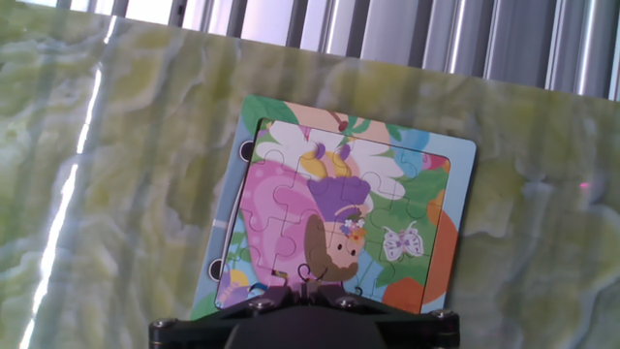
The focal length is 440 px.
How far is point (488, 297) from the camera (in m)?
0.267
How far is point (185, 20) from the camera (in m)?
0.296
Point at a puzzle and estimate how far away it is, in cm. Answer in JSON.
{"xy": [343, 216], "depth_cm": 27.1}
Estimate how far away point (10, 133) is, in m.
0.293
